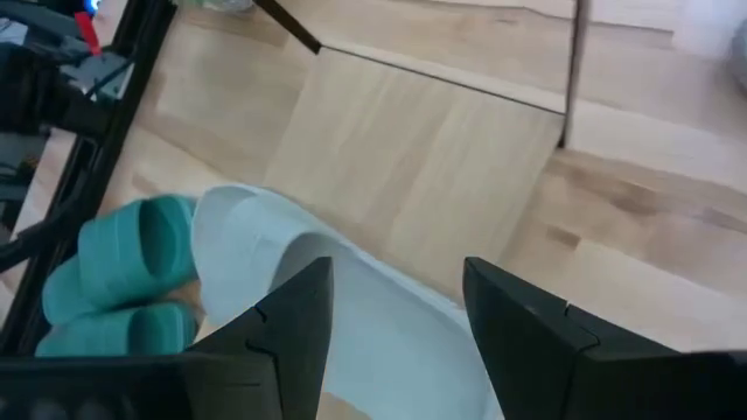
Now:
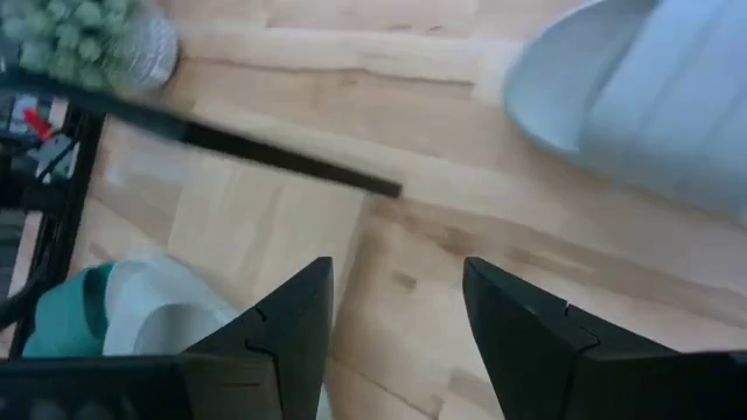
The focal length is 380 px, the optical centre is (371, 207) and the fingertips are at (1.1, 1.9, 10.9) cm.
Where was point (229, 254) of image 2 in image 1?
[355, 191]
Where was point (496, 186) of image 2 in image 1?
[698, 143]
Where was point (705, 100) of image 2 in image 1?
out of view
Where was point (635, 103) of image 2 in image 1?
out of view
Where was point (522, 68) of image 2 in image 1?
out of view
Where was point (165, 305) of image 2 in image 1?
[305, 232]
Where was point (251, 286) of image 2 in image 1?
[387, 228]
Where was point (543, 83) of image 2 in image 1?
out of view
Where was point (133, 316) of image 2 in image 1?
[270, 242]
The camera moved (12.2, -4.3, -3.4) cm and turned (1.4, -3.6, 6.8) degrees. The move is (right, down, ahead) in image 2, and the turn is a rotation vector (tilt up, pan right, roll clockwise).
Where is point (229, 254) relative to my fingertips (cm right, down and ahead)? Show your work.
In image 1: (355, 191)
Lens distortion: small
Without the rotation = (355, 191) rotated by (-1.4, 3.6, -6.8) degrees = (378, 201)
Shift in x = 378 - 229 = 149 px
Pixels from centre = 378 - 371 = 7 px
Depth = (focal length × move right - pixels from centre × move ahead) / shift = (380 × 12.2 - 7 × (-3.4)) / 149 = (4636 - (-23.8)) / 149 = 4659.8 / 149 = 31.3 cm
Right of the camera = (x - centre x) × depth / focal length = (229 - 371) × 31.3 / 380 = -11.7 cm
Down from the camera = (y - centre y) × depth / focal length = (254 - 207) × 31.3 / 380 = 3.9 cm
Offset = (right, down, depth) - fingertips = (-11.7, 3.9, 31.3) - (1.1, 1.9, 10.9) = (-12.8, 2.0, 20.4) cm
If I closed now, would that point be between the fingertips? no
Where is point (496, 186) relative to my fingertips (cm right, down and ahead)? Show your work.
In image 1: (698, 143)
Lens distortion: small
Without the rotation = (698, 143) rotated by (-1.4, 3.6, -6.8) degrees = (730, 107)
Shift in x = 730 - 496 = 234 px
Pixels from centre = 730 - 371 = 359 px
Depth = (focal length × move right - pixels from centre × move ahead) / shift = (380 × 12.2 - 359 × (-3.4)) / 234 = (4636 - (-1220.6)) / 234 = 5856.6 / 234 = 25.0 cm
Right of the camera = (x - centre x) × depth / focal length = (496 - 371) × 25.0 / 380 = 8.2 cm
Down from the camera = (y - centre y) × depth / focal length = (186 - 207) × 25.0 / 380 = -1.4 cm
Offset = (right, down, depth) - fingertips = (8.2, -1.4, 25.0) - (1.1, 1.9, 10.9) = (7.1, -3.3, 14.1) cm
If I closed now, would that point be between the fingertips? no
